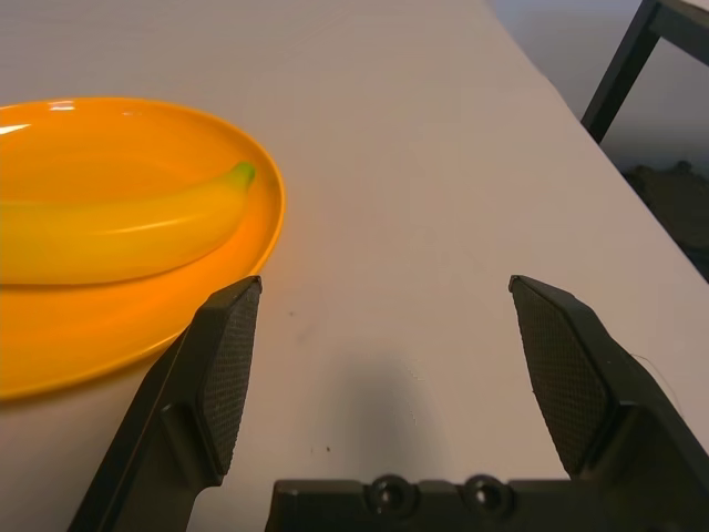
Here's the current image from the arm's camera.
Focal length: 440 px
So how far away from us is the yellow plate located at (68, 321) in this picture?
Roughly 6.9 inches from the viewpoint.
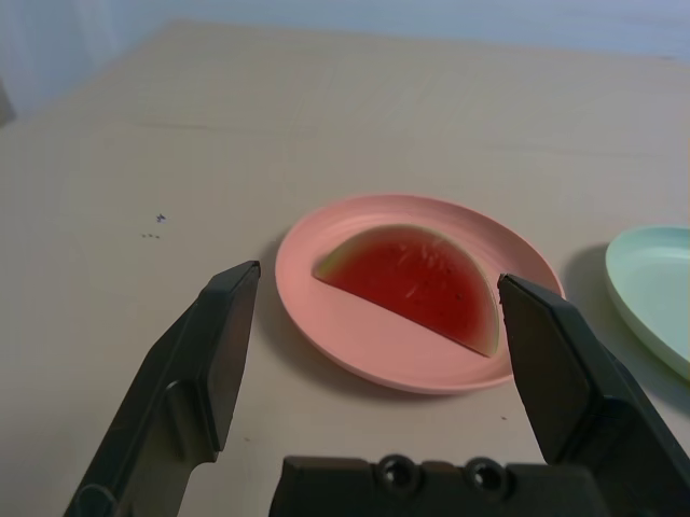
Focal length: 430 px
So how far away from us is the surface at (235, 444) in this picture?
Roughly 8.1 inches from the viewpoint.
